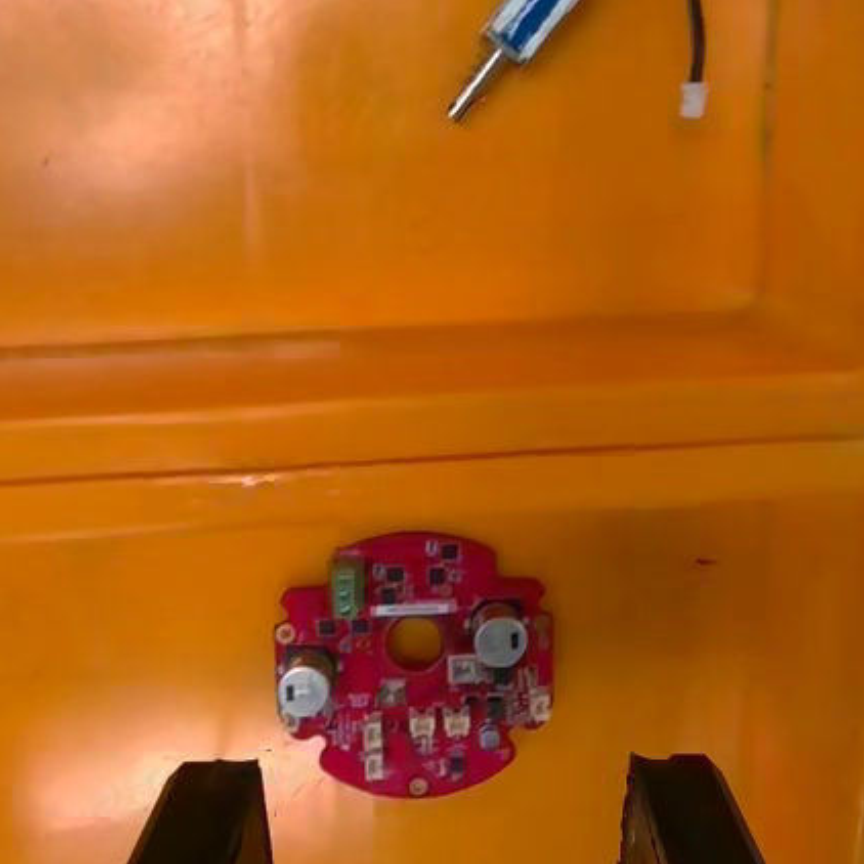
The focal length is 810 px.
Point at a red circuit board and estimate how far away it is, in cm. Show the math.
Position in the image: (379, 721)
Edges: (277, 665), (551, 665)
Size in pixels = 551 - 277 = 274 px
True size ~ 9.0 cm
Distance = focal length * true size / size in pixels = 810 * 9.0 / 274 = 26.6 cm
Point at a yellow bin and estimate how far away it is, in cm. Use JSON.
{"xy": [797, 625], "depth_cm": 25.3}
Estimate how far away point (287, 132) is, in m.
0.23
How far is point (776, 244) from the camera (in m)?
0.24
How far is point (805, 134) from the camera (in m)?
0.22
